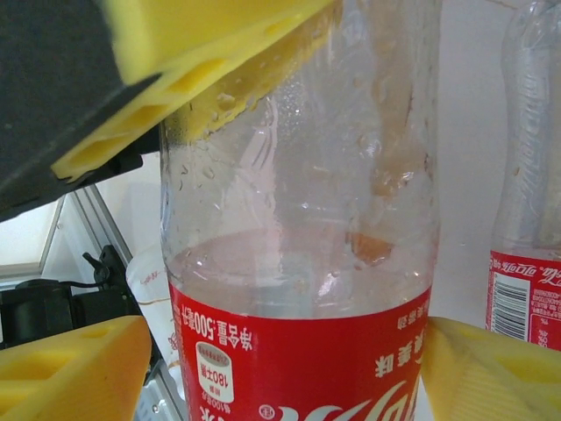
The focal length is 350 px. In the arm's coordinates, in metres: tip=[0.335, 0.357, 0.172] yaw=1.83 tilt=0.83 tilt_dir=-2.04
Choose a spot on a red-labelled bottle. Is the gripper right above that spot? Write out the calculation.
Red-labelled bottle: at (298, 351)
Where the gripper would land: (283, 333)
Offset right in the picture ≈ 0.019 m
Offset up in the picture ≈ 0.005 m (measured parallel to the ground, though from here the point appears below the landing spot)
Picture right, in the arm's axes = (cos(yaw), sin(yaw)) = (cos(1.83), sin(1.83)) = (-0.256, 0.967)
Picture up, in the arm's axes = (-sin(yaw), cos(yaw)) = (-0.967, -0.256)
Move = offset right · picture right + offset up · picture up = 0.019 · (-0.256, 0.967) + 0.005 · (-0.967, -0.256) = (-0.010, 0.017) m
New position = tip + move = (0.335, 0.357) + (-0.010, 0.017) = (0.325, 0.374) m
Length of the move = √((-0.010)² + 0.017²) = 0.01972 m
Lined up (within 0.02 m)? 0.01972 < 0.02, so yes
